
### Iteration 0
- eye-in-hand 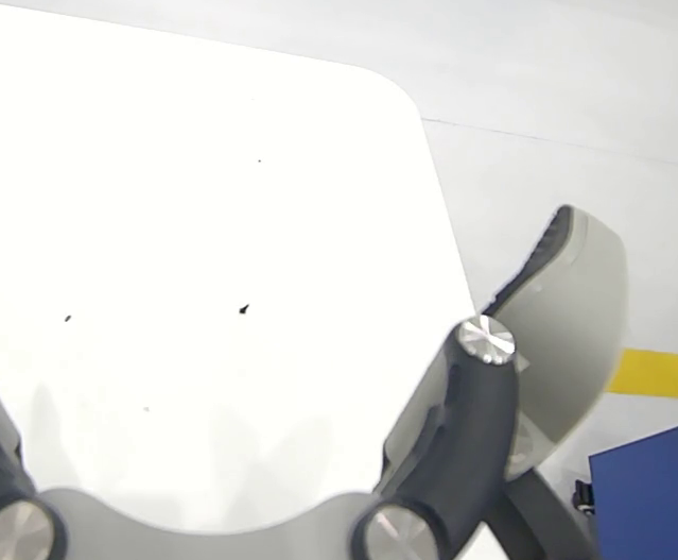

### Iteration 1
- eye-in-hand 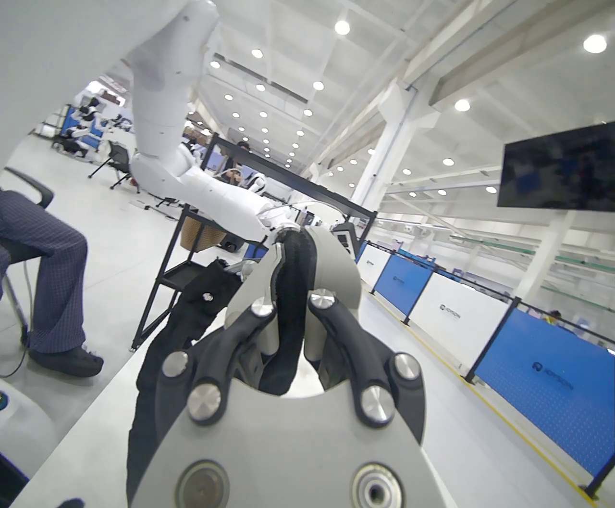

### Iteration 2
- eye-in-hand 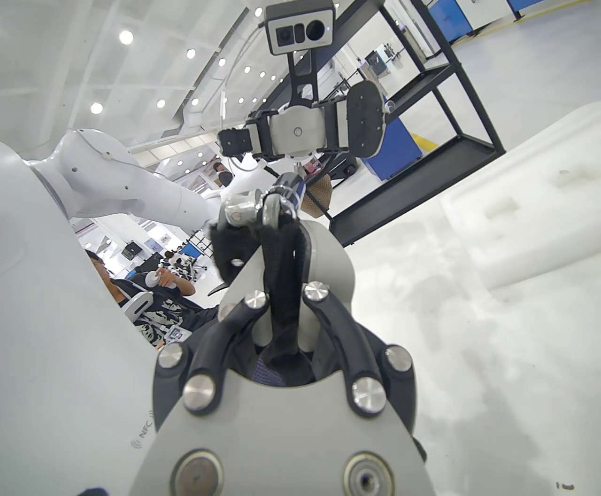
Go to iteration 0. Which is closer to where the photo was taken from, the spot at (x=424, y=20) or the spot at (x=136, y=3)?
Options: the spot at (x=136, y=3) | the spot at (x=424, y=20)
the spot at (x=136, y=3)
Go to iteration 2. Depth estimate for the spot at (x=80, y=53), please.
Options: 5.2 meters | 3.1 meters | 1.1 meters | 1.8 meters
3.1 meters
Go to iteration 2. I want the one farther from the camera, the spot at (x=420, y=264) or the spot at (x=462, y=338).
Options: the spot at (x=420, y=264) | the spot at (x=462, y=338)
the spot at (x=420, y=264)
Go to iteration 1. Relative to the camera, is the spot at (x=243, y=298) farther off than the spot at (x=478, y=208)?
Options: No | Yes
No
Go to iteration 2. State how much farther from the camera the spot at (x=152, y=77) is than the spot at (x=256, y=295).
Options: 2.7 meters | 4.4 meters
4.4 meters
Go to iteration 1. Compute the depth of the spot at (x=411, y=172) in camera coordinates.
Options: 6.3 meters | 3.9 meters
6.3 meters
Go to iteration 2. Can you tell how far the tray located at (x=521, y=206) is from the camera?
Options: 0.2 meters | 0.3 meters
0.3 meters
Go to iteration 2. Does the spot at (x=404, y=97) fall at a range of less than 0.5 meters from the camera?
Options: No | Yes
No
